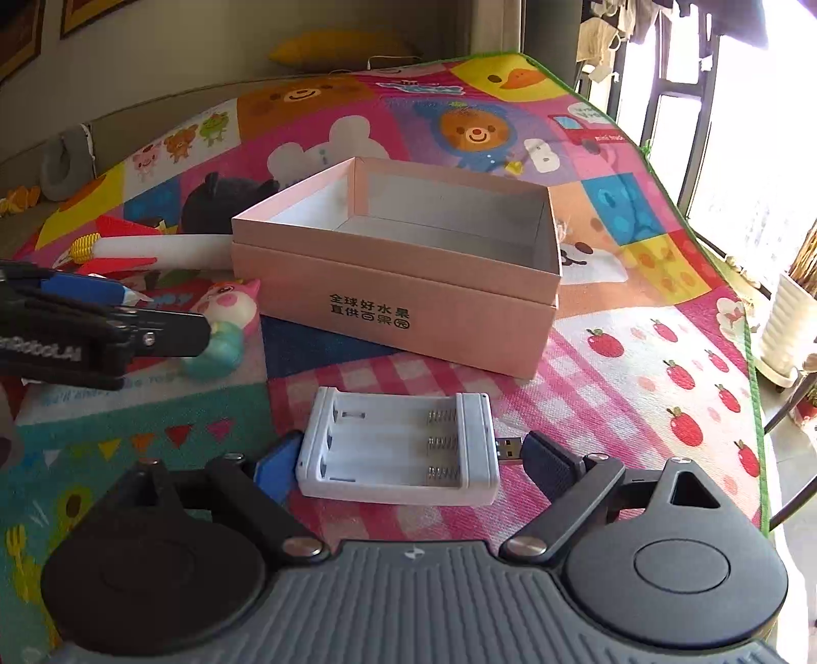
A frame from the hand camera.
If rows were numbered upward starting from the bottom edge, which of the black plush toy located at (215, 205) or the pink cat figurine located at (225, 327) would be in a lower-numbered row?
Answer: the pink cat figurine
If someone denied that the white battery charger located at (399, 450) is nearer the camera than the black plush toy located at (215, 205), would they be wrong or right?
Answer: wrong
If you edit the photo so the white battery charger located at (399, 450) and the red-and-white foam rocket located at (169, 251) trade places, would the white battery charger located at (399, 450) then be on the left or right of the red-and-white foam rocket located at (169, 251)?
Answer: left
